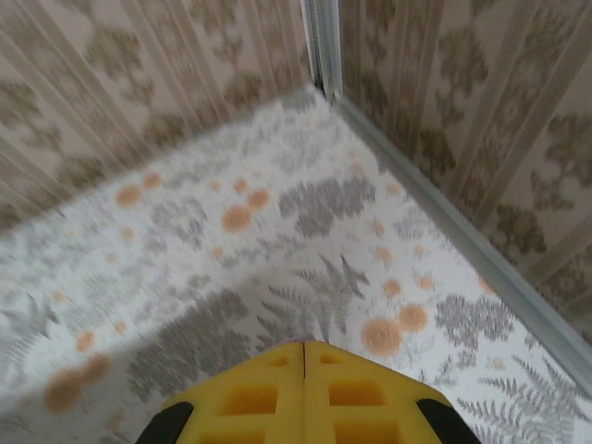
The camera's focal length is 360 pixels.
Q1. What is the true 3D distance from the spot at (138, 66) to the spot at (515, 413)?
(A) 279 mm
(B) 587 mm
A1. B

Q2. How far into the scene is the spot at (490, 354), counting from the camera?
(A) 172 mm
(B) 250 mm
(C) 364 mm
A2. C

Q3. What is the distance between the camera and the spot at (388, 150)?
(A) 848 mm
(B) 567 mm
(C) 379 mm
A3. B

